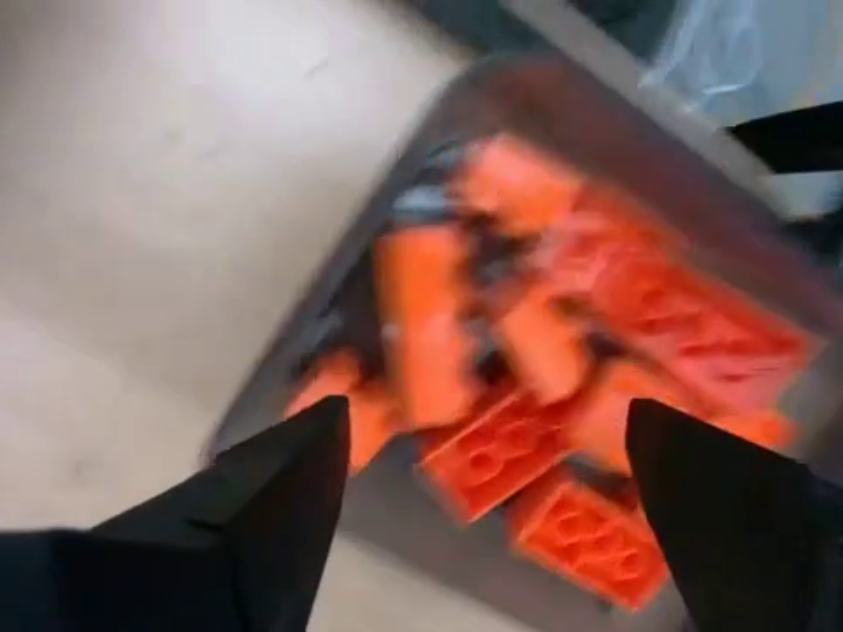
**Question:** the 3d offset from hand to the four-stud orange-red block at (x=587, y=536) in hand frame
In inches, please.
**Answer:** right by 1.7, down by 3.9 and forward by 3.1

